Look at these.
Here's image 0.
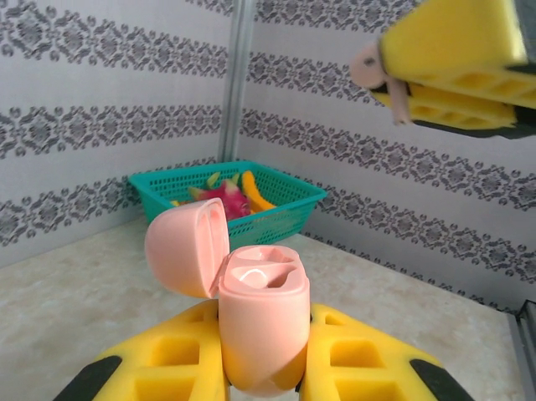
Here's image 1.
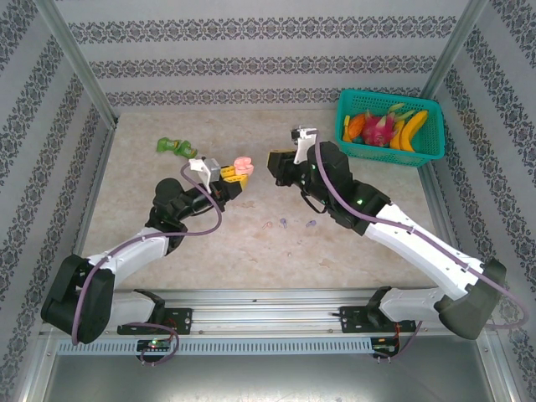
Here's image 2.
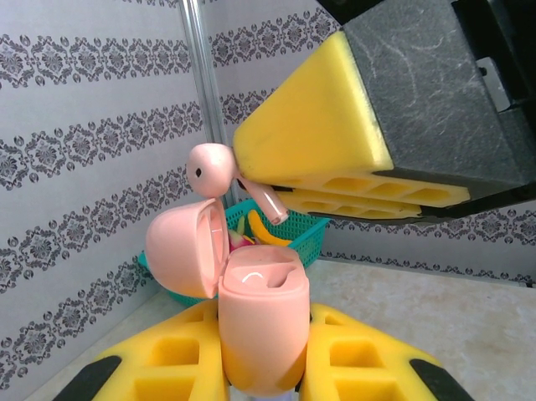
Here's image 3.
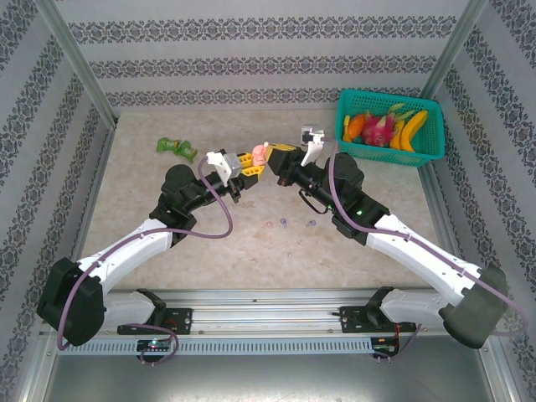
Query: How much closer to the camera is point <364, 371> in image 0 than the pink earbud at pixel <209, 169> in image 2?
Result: 2.5cm
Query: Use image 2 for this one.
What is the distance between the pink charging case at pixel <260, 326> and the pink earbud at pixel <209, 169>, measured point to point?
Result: About 4.2cm
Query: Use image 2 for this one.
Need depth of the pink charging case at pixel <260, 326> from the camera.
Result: About 6.5cm
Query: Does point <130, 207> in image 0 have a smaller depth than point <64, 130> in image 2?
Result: No
